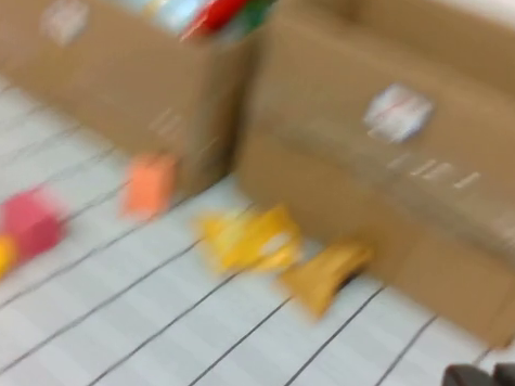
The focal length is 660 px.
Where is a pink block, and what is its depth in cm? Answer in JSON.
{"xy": [31, 219], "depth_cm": 51.4}
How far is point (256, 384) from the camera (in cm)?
46.9
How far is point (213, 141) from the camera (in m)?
0.603
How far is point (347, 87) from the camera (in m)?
0.504
